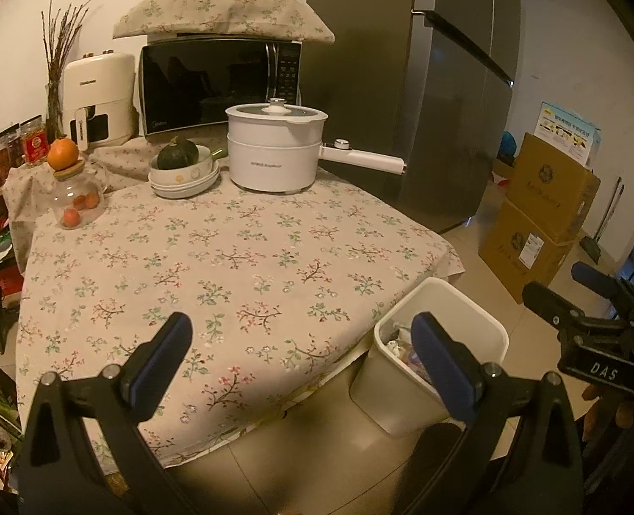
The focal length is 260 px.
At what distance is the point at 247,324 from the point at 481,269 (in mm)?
1047

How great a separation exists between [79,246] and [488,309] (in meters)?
1.190

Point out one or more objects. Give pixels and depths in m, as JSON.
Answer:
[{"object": "air fryer", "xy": [100, 99], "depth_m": 0.408}, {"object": "white electric pot", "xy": [275, 150], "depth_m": 0.488}, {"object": "green squash", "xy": [178, 155], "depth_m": 0.469}, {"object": "floral cloth", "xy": [227, 251], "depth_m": 0.400}, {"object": "microwave", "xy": [218, 86], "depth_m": 0.531}]

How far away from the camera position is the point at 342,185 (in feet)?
2.143

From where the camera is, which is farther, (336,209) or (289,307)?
(336,209)

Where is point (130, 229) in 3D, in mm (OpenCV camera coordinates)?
(-356, -48, 405)

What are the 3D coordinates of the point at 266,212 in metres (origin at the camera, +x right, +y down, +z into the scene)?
(-0.100, -0.089, 0.506)

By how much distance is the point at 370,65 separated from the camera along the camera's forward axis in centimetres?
61.1

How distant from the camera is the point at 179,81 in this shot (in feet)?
1.525

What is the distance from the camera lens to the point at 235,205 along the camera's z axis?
1.682 feet

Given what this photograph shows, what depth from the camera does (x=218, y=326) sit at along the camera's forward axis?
0.962 ft

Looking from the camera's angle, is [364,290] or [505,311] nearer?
[364,290]

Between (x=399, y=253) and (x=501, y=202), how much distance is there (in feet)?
6.144

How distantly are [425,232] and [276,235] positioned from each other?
312mm

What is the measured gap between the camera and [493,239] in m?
0.958

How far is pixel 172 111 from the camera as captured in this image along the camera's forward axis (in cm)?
50.6

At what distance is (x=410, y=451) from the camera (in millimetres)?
436

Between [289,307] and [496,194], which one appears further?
[496,194]
